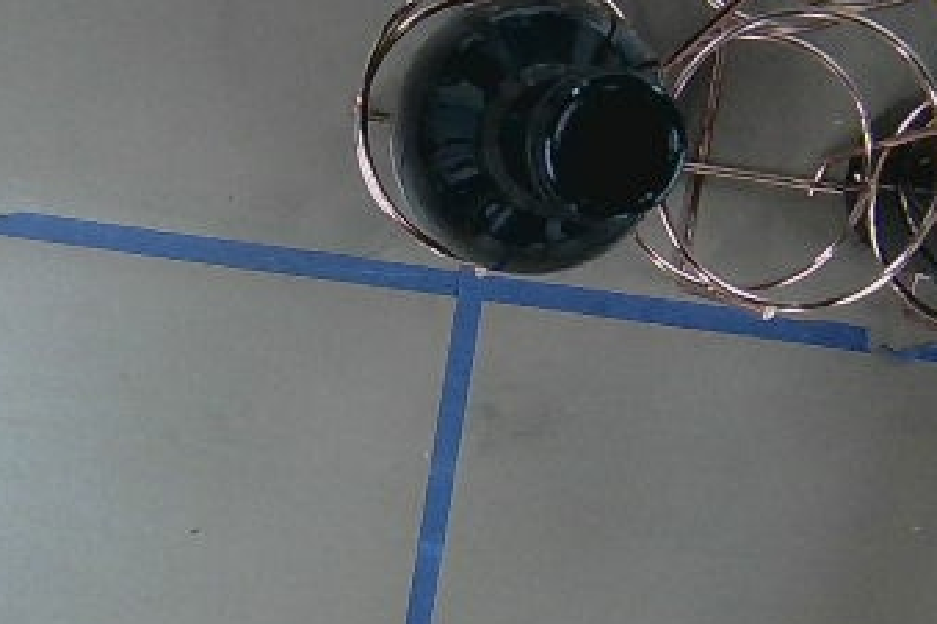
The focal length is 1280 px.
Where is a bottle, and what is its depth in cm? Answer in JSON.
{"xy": [540, 131], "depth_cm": 23.3}
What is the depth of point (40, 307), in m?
0.487
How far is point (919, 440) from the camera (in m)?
0.496
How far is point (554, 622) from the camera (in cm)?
50.6
